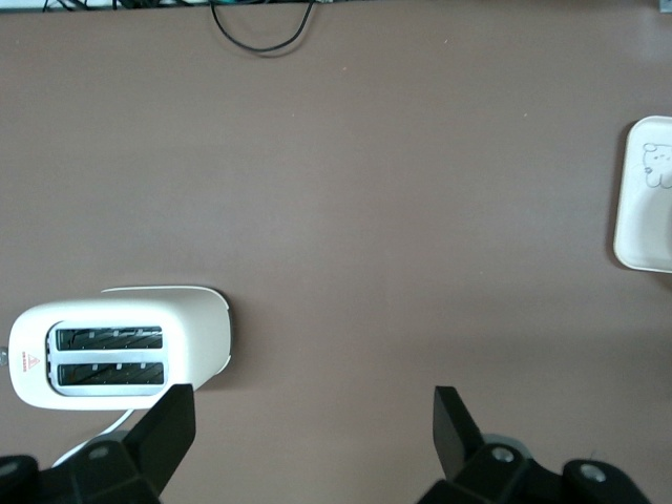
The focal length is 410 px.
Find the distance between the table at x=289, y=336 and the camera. Close to 24.3 in.
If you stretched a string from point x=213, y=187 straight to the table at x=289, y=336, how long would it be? Roughly 10.0 in in a straight line.
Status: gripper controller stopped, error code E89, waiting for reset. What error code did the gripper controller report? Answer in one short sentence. The gripper controller reported error code E89.
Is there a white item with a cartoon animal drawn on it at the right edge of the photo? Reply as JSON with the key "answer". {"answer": "yes"}
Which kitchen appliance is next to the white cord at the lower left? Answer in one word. Toaster
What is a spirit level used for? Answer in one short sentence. It is used to check whether a surface is level or upright.
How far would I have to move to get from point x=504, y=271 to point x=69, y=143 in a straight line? My estimate is 27.5 in.
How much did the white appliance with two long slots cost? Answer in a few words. The photo can't tell.
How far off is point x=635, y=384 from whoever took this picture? Somewhere near 23.4 in.
